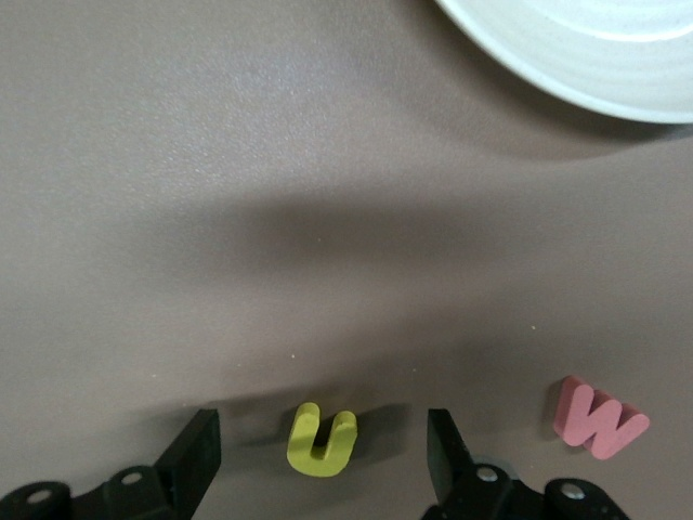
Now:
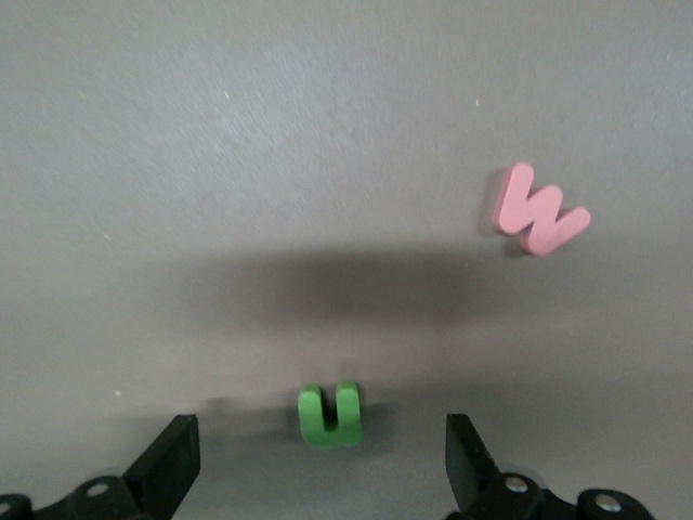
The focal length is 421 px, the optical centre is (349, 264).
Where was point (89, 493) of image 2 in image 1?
on the gripper
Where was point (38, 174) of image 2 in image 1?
[120, 452]
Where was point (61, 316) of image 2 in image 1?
out of view
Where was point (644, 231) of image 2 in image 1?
out of view
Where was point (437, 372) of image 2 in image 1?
out of view
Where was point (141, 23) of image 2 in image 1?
[201, 306]
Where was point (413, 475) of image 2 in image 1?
out of view
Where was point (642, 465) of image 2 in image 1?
out of view
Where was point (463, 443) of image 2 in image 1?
on the gripper
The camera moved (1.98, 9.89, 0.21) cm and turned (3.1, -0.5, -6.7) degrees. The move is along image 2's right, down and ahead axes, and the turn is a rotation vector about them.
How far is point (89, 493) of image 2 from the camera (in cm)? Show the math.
Same point in image 1: it moves with the camera, so can't triangulate
Estimated depth ≈ 10.1 cm
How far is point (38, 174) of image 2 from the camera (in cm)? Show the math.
Same point in image 1: (120, 452)
Lens distortion: small
Without the rotation = (120, 452) rotated by (-3.1, 0.5, 6.7) degrees = (97, 450)
Shift in y = 450 - 174 = 276 px
Pixels from centre = 450 - 264 = 186 px
Depth = (focal length * move down - pixels from centre * move ahead) / shift = (421 * 9.89 - 186 * 0.21) / 276 = (4163.69 - 39.06) / 276 = 4124.63 / 276 = 14.9 cm
